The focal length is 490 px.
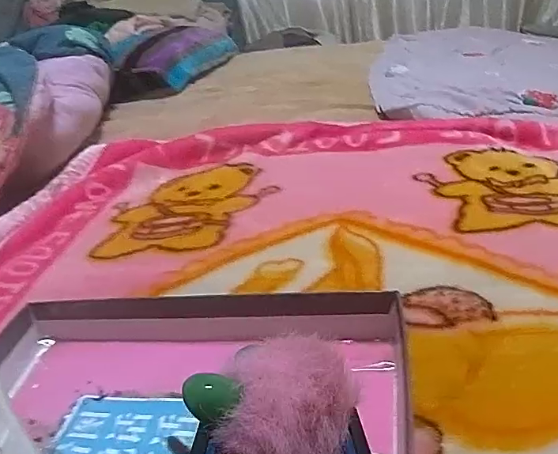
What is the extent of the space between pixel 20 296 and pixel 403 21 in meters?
2.523

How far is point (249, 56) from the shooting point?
1589mm

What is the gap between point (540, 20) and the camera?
7.609ft

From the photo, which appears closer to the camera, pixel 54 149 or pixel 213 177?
pixel 213 177

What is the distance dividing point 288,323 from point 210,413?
0.766ft

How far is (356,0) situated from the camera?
2.449m

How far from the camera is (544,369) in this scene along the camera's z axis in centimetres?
26.7

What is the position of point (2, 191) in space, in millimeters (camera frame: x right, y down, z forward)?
(-415, -68, 649)

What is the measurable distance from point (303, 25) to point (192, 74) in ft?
4.979

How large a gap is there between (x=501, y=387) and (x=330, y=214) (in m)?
0.269

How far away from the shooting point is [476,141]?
601 millimetres

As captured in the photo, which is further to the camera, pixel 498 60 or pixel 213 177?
pixel 498 60

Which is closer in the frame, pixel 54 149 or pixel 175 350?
pixel 175 350

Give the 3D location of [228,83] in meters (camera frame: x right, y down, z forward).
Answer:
(-0.133, -0.384, 1.249)

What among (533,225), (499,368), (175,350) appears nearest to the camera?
(499,368)

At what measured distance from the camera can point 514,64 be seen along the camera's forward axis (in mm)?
1034

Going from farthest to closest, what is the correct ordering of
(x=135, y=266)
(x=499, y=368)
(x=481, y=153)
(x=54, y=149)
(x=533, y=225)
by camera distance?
(x=54, y=149) → (x=481, y=153) → (x=135, y=266) → (x=533, y=225) → (x=499, y=368)

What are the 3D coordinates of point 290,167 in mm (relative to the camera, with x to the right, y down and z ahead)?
(15, -77, 624)

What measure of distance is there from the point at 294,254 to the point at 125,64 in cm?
106.7

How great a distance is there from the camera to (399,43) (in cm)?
144.1

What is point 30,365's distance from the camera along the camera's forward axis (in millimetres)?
354

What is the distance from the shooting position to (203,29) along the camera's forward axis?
154.7cm

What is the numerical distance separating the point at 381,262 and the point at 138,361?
0.214 metres
